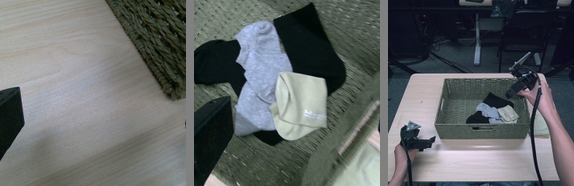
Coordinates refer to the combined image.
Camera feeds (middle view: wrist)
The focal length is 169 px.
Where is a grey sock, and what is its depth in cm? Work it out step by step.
Position in the image: (260, 70)
Edges: (263, 20), (263, 129)
Size in the image = 129 - 20 = 109 px
Real size: about 17.4 cm
Depth = focal length * real size / size in the image = 169 * 17.4 / 109 = 27.0 cm
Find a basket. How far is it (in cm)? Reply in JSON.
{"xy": [375, 89], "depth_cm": 21.9}
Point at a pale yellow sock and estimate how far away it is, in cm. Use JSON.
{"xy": [302, 105], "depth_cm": 25.2}
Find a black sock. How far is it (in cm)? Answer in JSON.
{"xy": [309, 42], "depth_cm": 27.6}
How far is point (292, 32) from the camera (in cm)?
27.8
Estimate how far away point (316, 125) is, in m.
0.26
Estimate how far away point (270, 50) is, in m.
0.28
